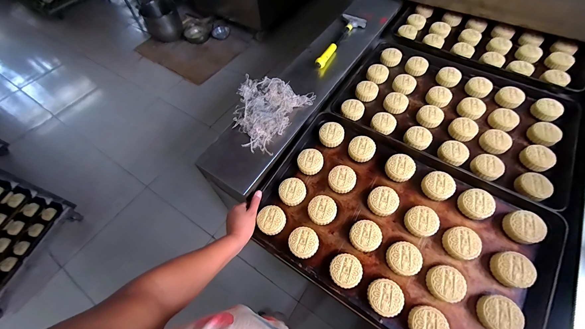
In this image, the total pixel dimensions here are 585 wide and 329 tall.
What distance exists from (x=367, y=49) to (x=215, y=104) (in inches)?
57.32

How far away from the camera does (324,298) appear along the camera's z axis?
1.250 meters

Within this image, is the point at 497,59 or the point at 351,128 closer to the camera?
the point at 351,128

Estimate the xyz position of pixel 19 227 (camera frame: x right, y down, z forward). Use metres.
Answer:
(-1.331, 0.305, 1.204)

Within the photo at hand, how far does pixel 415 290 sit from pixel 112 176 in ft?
6.140

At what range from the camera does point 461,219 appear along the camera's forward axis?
0.562 metres

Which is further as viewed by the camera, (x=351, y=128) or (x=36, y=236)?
(x=36, y=236)

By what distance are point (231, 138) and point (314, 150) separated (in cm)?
23.2

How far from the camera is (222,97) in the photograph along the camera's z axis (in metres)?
2.075

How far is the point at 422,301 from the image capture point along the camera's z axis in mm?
500

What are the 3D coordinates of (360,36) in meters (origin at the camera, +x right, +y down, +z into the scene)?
(0.250, -0.470, 0.905)

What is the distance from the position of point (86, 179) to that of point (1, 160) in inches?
24.60

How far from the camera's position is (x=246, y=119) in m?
0.662

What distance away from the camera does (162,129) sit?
184.1 centimetres

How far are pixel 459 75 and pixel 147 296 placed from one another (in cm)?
95.3

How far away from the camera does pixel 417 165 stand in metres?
0.613

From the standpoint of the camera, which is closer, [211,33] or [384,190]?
[384,190]

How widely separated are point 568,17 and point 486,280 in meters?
0.887

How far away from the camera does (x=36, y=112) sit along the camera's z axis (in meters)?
2.014

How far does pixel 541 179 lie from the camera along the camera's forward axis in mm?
582

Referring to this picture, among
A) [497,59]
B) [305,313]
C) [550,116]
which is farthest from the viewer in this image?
[305,313]

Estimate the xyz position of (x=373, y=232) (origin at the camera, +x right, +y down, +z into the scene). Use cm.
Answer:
(17.6, 15.0, 54.1)

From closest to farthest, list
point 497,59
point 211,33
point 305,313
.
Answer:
point 497,59 < point 305,313 < point 211,33
